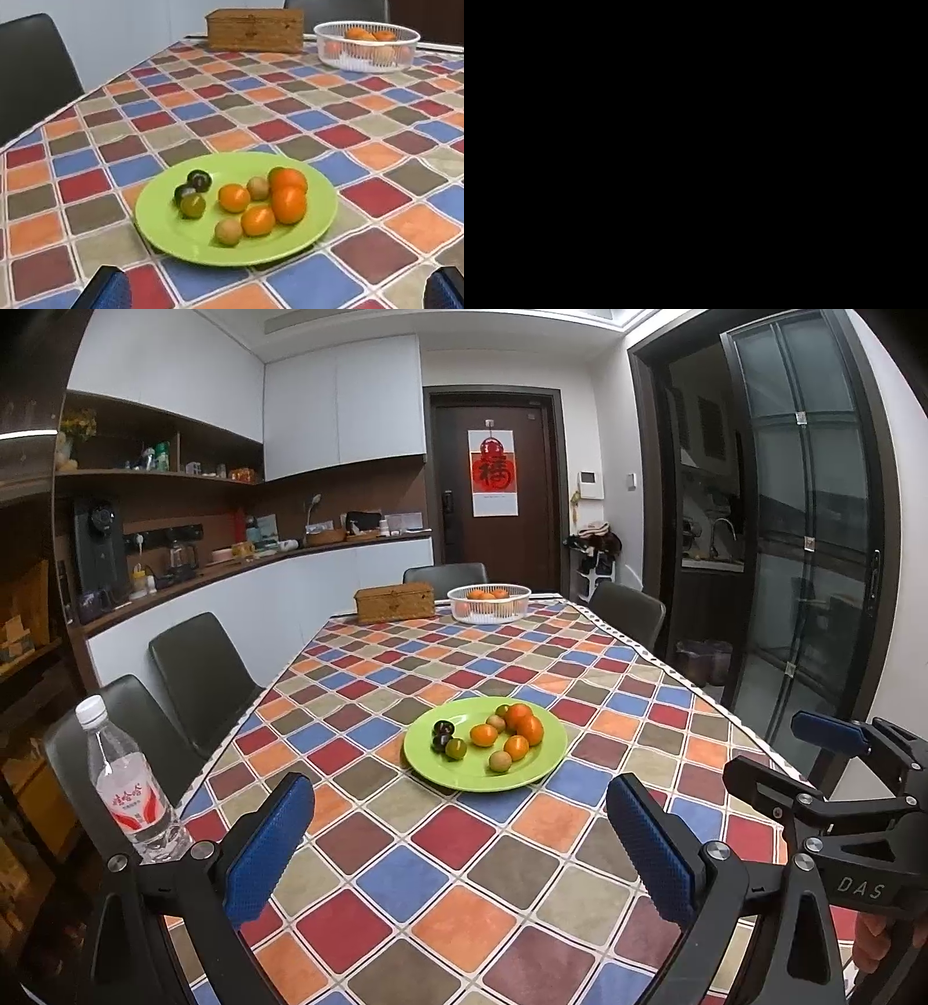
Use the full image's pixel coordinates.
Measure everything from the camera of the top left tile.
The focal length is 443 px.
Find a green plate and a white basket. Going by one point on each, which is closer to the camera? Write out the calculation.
Green plate: pixel (156, 227), depth ≈ 44.0 cm
White basket: pixel (367, 63), depth ≈ 97.2 cm
Compare the depths: 44.0 < 97.2
Answer: green plate
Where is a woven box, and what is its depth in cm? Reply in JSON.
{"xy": [255, 29], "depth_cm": 112.9}
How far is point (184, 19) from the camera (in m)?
2.252
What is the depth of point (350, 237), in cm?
45.0
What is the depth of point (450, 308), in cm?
9.9
